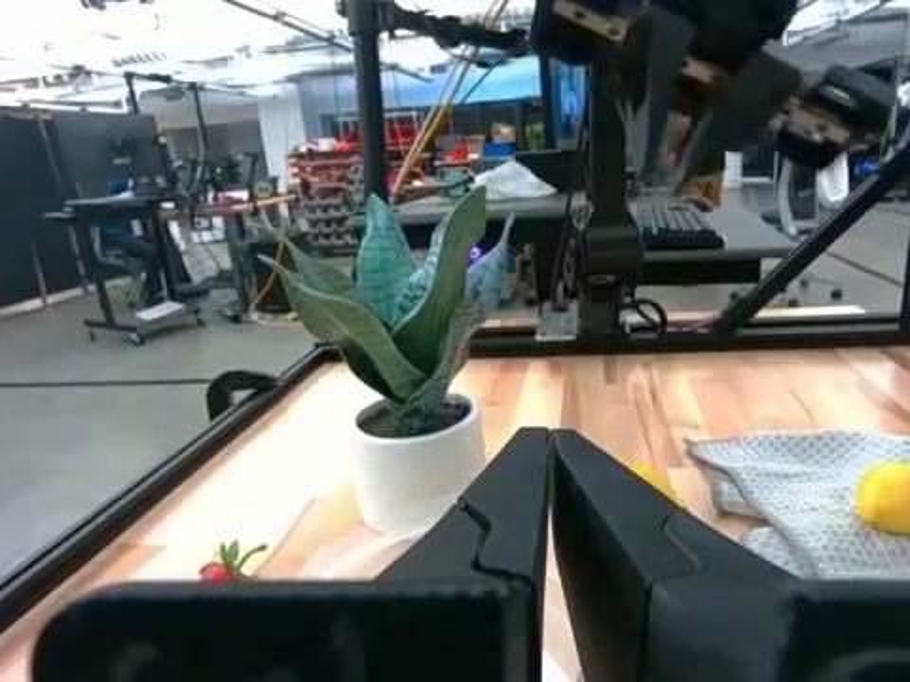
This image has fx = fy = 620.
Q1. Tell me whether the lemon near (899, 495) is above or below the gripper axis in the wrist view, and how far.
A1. That's 0.146 m down, gripper frame.

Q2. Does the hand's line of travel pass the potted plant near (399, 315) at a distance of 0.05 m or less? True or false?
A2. false

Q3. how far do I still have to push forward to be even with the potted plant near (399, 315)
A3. The potted plant near (399, 315) is 0.292 m ahead.

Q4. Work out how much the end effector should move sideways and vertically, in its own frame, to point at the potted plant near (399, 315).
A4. Shift 0.071 m left and 0.063 m down.

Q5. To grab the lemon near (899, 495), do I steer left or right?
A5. The answer is right.

